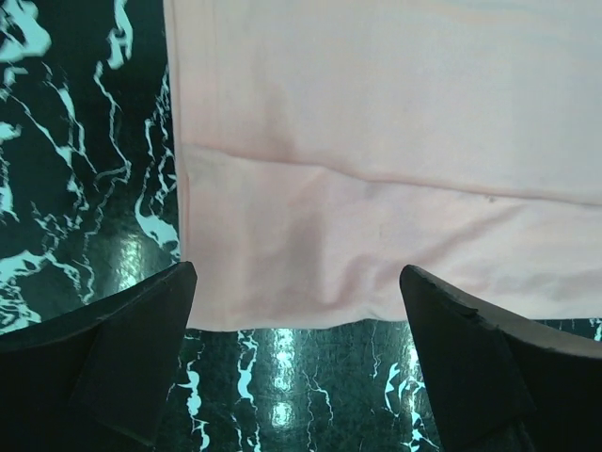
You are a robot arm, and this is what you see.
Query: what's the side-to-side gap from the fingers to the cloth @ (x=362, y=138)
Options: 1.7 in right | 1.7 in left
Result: 1.7 in right
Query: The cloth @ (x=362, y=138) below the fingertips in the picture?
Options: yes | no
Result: no
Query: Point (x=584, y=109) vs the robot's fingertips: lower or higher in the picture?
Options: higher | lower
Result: higher
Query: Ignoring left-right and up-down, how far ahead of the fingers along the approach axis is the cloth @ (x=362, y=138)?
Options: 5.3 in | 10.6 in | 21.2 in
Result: 5.3 in
